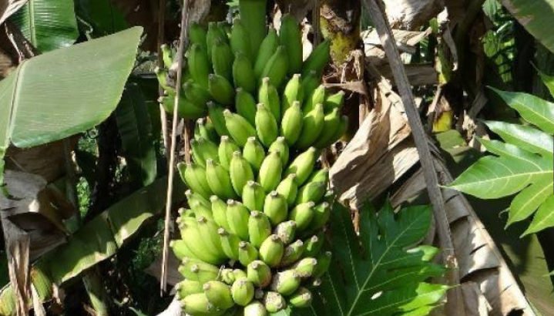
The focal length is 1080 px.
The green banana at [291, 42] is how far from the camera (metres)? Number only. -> 2.026
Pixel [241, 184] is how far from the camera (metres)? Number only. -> 1.911
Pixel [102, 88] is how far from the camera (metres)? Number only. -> 1.830
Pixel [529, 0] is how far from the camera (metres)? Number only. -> 2.171
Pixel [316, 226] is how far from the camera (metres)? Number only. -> 1.930
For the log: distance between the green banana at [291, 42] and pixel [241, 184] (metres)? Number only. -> 0.301
